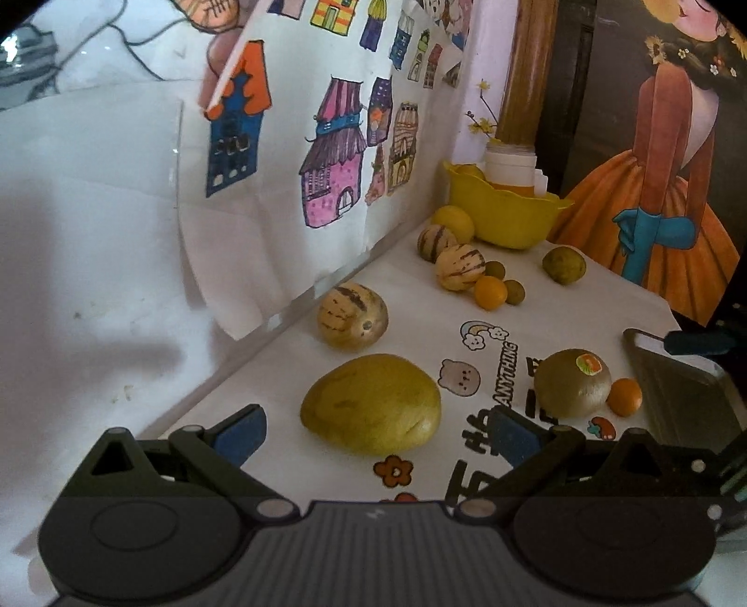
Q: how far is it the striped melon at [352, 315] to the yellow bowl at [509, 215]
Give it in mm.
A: About 330 millimetres.
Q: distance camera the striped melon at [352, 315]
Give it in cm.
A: About 23.2 centimetres.
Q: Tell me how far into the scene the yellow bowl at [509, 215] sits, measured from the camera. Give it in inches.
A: About 17.6 inches.
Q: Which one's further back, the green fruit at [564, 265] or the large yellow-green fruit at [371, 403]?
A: The green fruit.
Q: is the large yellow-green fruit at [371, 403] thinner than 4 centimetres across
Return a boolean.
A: False
